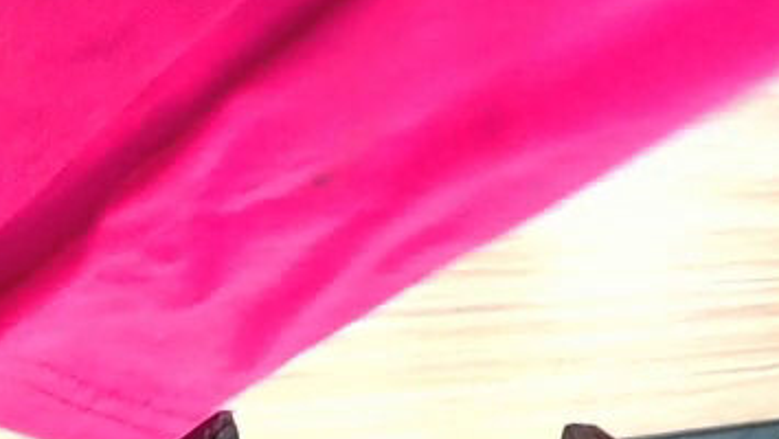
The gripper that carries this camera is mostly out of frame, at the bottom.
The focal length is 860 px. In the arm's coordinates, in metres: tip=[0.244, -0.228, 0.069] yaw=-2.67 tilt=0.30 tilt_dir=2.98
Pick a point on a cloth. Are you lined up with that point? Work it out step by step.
Cloth: pixel (117, 91)
Spot straight below the gripper: (332, 165)
Gap right in the picture ≈ -0.036 m
Gap up in the picture ≈ 0.029 m
Picture right, in the arm's axes = (cos(yaw), sin(yaw)) = (cos(-2.67), sin(-2.67)) = (-0.891, -0.454)
Picture up, in the arm's axes = (-sin(yaw), cos(yaw)) = (0.454, -0.891)
Move = gap right × picture right + gap up × picture up = -0.036 × (-0.891, -0.454) + 0.029 × (0.454, -0.891) = (0.045, -0.009) m
Goal = tip + move = (0.244, -0.228) + (0.045, -0.009) = (0.289, -0.237) m
Distance to move = √(0.045² + (-0.009)²) = 0.046 m
Lined up (within 0.02 m)? 0.046 ≥ 0.02, so no
